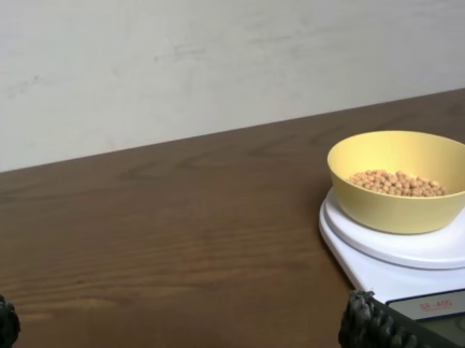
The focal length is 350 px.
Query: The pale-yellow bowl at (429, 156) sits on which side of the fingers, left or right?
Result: Right.
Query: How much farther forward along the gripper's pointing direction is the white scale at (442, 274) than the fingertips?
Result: 13.7 cm.
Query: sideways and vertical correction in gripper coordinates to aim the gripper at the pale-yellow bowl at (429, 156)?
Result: Right by 23.2 cm and down by 3.9 cm.
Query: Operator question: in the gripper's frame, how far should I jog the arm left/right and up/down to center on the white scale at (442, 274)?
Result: Right by 19.8 cm and down by 9.7 cm.
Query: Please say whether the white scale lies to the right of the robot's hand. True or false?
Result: True.
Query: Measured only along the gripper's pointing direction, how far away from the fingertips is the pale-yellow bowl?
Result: 23.8 cm.
